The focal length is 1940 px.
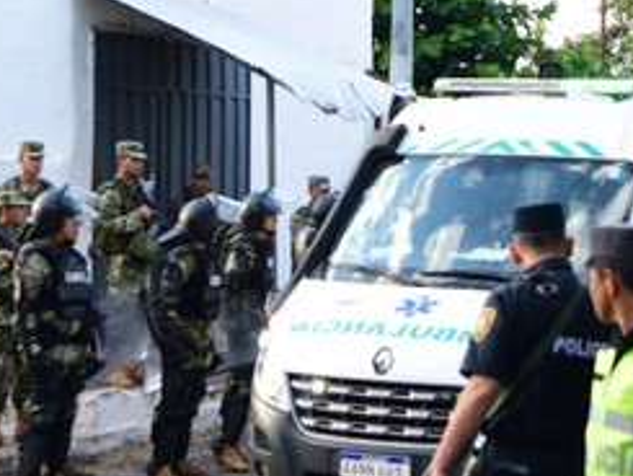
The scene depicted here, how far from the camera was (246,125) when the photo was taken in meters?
20.5

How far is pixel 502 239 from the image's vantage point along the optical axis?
1035 cm

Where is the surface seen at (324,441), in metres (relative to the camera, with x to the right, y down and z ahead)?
(0.04, 1.02, 9.79)

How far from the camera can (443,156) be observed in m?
10.8

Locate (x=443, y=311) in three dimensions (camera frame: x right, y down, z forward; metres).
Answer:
(0.64, 0.37, 9.81)

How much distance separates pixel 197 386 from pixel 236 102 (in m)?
8.08

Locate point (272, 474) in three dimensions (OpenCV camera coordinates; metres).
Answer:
(-0.23, 1.22, 10.03)

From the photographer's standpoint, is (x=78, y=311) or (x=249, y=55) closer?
(x=78, y=311)

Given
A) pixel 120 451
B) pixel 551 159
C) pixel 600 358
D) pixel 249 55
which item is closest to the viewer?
pixel 600 358

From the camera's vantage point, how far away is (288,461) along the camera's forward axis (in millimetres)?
9913

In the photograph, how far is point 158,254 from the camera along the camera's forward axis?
1343cm

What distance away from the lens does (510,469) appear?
640 centimetres

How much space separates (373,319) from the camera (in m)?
9.92

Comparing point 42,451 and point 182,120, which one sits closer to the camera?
point 42,451

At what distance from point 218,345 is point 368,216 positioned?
238cm

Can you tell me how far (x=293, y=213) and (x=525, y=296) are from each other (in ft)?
42.8

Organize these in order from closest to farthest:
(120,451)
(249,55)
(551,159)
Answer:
(551,159)
(120,451)
(249,55)

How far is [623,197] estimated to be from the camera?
415 inches

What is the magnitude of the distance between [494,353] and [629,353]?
4.02ft

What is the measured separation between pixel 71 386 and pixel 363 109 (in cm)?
747

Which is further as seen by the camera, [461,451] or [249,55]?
[249,55]

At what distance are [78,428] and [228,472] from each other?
1.25 m

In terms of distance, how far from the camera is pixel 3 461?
12.8 meters
